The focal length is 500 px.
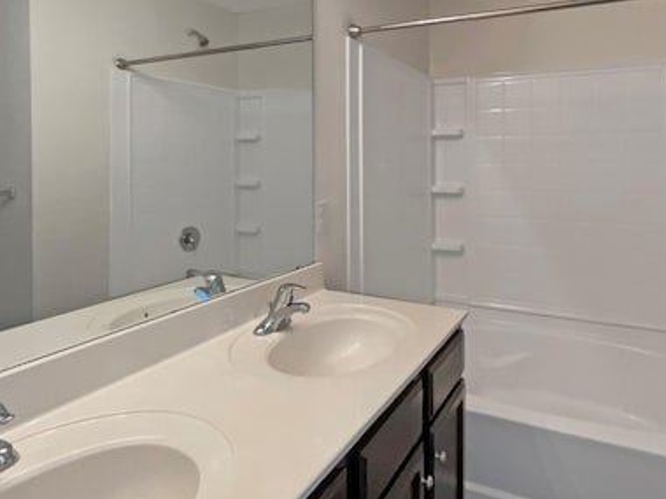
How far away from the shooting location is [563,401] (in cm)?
236

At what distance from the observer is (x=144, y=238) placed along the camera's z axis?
121 cm

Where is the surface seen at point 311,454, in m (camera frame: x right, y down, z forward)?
(-0.03, 0.30, 0.75)

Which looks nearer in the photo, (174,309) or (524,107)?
(174,309)

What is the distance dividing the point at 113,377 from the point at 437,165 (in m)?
2.18

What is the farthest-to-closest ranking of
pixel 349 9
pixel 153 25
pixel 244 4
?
pixel 349 9 → pixel 244 4 → pixel 153 25

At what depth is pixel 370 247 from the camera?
214 cm

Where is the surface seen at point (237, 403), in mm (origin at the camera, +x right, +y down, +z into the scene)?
(-170, 281, 929)

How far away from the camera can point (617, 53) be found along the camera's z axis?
2373 millimetres

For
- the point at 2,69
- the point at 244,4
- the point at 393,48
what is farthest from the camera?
the point at 393,48

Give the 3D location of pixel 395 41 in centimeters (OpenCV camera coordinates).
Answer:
(31, -101, 241)

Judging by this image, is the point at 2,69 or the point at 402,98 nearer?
the point at 2,69

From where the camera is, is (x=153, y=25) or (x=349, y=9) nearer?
(x=153, y=25)

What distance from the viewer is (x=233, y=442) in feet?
2.59

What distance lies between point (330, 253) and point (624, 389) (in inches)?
60.7

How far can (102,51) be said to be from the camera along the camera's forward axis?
1.06m

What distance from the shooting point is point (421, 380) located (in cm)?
114

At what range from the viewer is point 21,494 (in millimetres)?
717

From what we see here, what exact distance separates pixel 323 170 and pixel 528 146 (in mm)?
1301

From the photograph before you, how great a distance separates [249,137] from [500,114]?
5.31 feet

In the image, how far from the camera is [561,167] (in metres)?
2.47

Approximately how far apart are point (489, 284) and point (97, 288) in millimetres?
2106

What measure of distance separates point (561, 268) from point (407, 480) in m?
1.82
